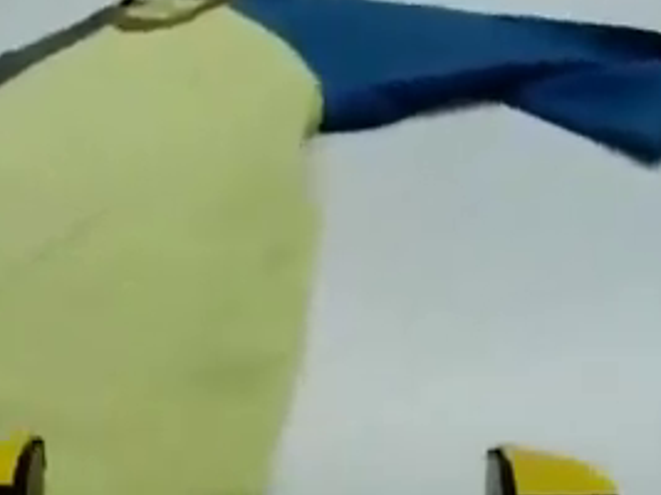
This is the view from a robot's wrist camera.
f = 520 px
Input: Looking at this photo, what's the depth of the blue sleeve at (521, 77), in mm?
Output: 255 millimeters.
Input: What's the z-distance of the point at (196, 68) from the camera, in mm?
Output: 315 millimeters.
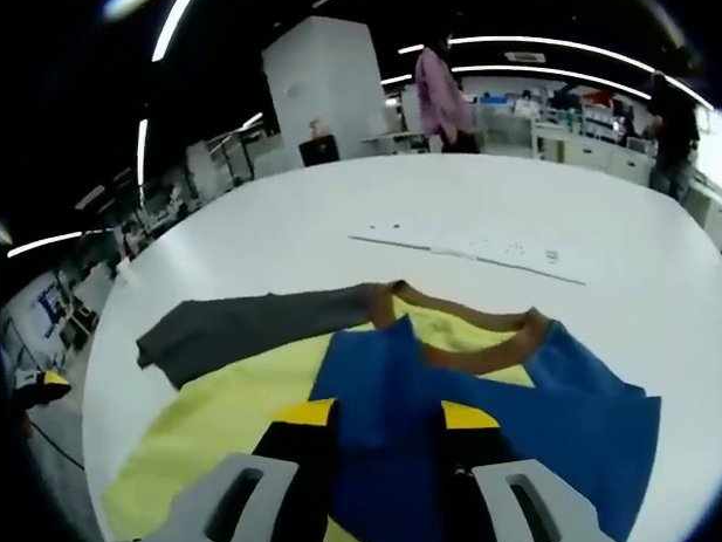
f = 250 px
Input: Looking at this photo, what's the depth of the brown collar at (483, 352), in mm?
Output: 138 millimeters.
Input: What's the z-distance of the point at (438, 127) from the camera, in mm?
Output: 1293 millimeters.
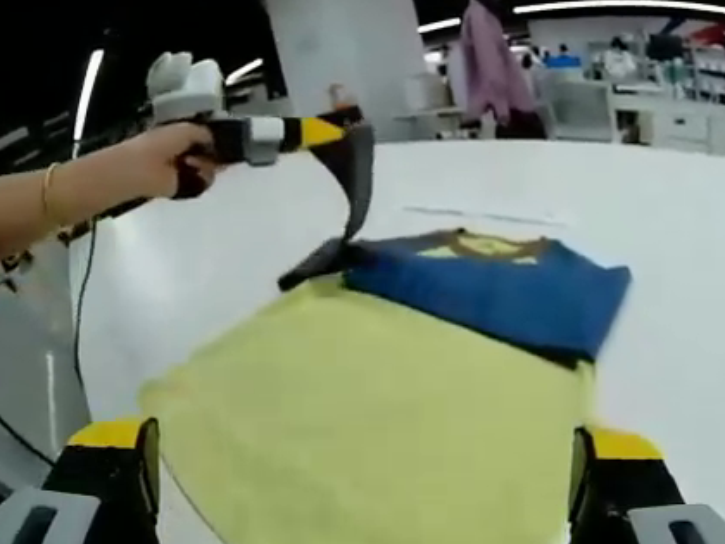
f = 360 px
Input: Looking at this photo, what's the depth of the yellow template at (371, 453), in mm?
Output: 217 millimeters.
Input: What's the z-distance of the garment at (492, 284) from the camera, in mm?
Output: 352 millimeters.
